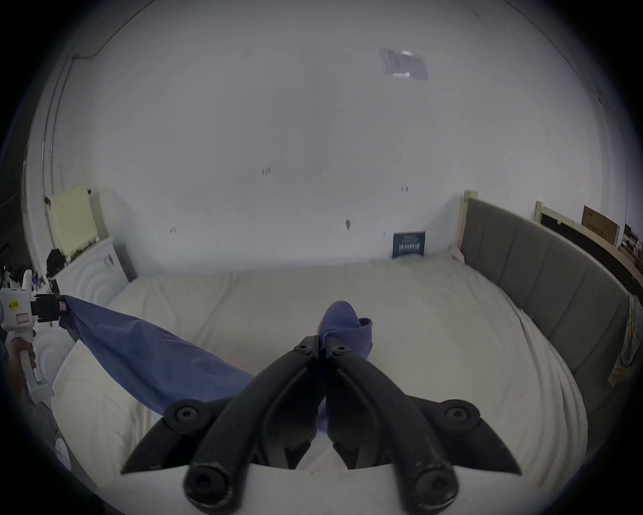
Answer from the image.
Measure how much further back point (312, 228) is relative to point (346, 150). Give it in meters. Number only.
0.151

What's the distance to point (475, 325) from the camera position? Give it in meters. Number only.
0.420

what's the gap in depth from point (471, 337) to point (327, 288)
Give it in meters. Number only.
0.329

